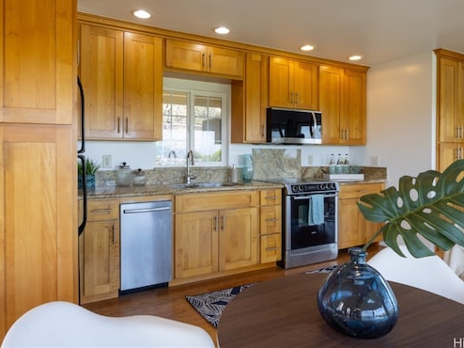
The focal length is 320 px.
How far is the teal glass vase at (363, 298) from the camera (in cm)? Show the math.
Opposite edges: (358, 247), (358, 338)
Actual size ≈ 25.6 cm
Size in pixels = 338 − 247 = 91 px
Depth = focal length × actual size ÷ size in pixels = 320 × 25.6 ÷ 91 = 90.0 cm
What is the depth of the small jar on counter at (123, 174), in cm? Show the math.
Opposite edges: (123, 161), (123, 186)
Actual size ≈ 24.2 cm
Size in pixels = 186 − 161 = 25 px
Depth = focal length × actual size ÷ size in pixels = 320 × 24.2 ÷ 25 = 309.8 cm
